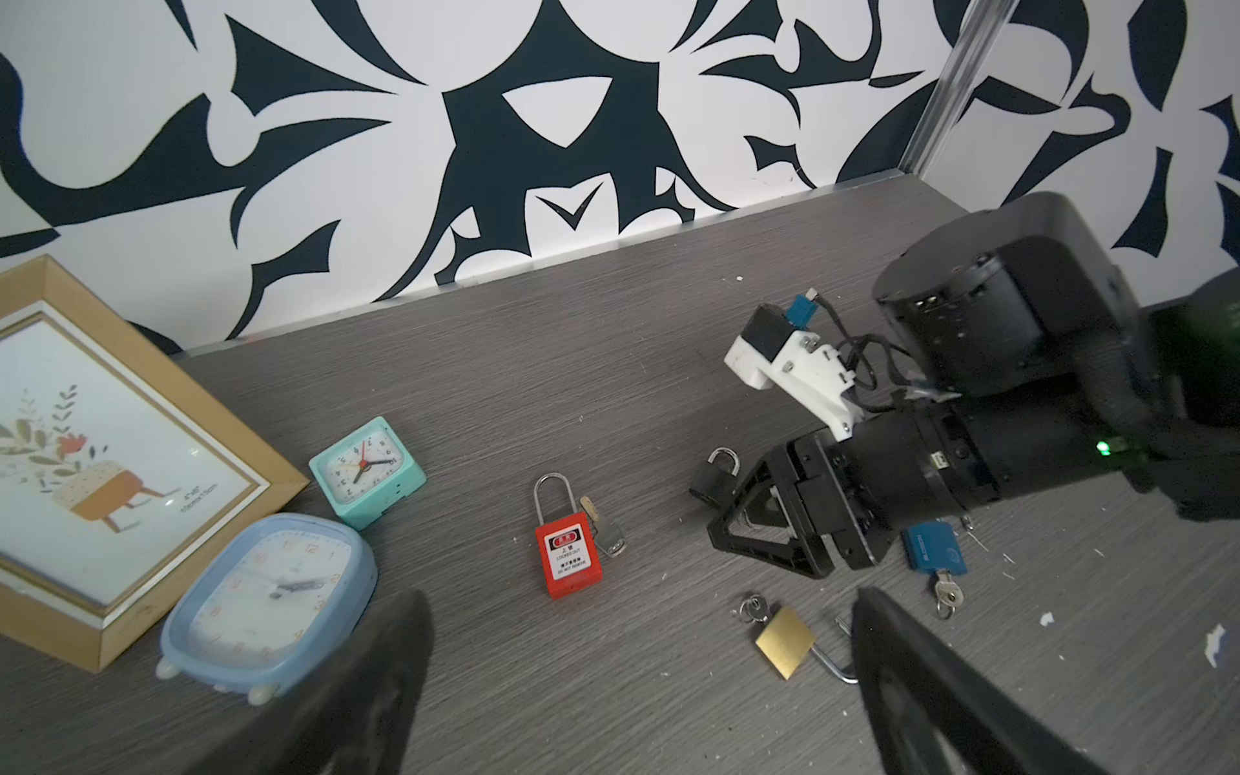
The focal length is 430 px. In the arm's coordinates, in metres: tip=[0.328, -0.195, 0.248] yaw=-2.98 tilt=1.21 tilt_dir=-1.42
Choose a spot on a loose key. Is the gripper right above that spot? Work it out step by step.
Loose key: at (604, 530)
Going straight down, the gripper lands at: (625, 733)
Offset right in the image ≈ -0.016 m
Offset up in the image ≈ 0.117 m
Image right, in the arm's axes = (cos(yaw), sin(yaw)) = (cos(-2.98), sin(-2.98)) = (-0.987, -0.161)
Image up, in the arm's axes = (-sin(yaw), cos(yaw)) = (0.161, -0.987)
Move = offset right · image right + offset up · image up = -0.016 · (-0.987, -0.161) + 0.117 · (0.161, -0.987) = (0.035, -0.113) m
Goal = tip + move = (0.328, -0.195) + (0.035, -0.113) = (0.363, -0.308) m
Length of the move = √(0.035² + (-0.113)²) = 0.118 m
Lined up (within 0.02 m)? 0.118 ≥ 0.02, so no
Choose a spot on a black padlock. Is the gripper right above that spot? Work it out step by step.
Black padlock: at (717, 476)
Going straight down, the gripper lands at: (625, 733)
Offset right in the image ≈ 0.076 m
Offset up in the image ≈ 0.156 m
Image right, in the arm's axes = (cos(yaw), sin(yaw)) = (cos(-2.98), sin(-2.98)) = (-0.987, -0.161)
Image up, in the arm's axes = (-sin(yaw), cos(yaw)) = (0.161, -0.987)
Move = offset right · image right + offset up · image up = 0.076 · (-0.987, -0.161) + 0.156 · (0.161, -0.987) = (-0.050, -0.166) m
Goal = tip + move = (0.328, -0.195) + (-0.050, -0.166) = (0.278, -0.361) m
Length of the move = √((-0.050)² + (-0.166)²) = 0.173 m
Lined up (within 0.02 m)? 0.173 ≥ 0.02, so no
